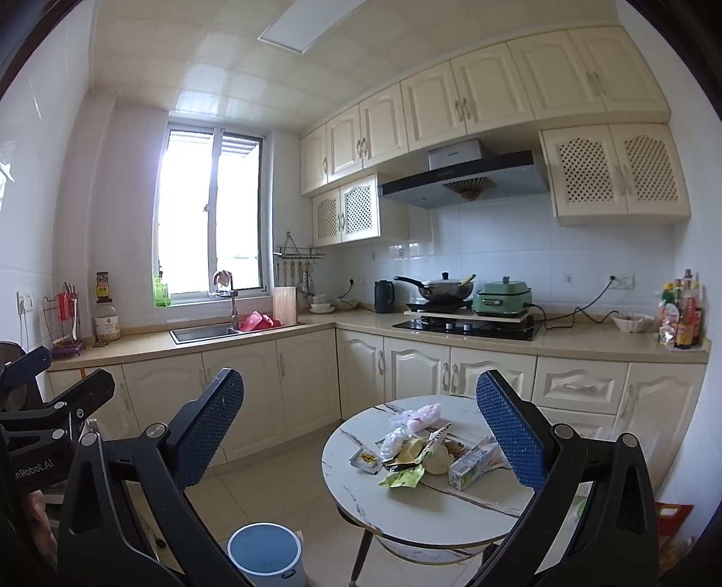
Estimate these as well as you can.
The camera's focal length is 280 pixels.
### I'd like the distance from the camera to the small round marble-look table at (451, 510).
about 0.35 metres

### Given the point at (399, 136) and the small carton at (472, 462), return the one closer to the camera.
the small carton at (472, 462)

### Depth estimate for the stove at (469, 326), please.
about 1.31 metres

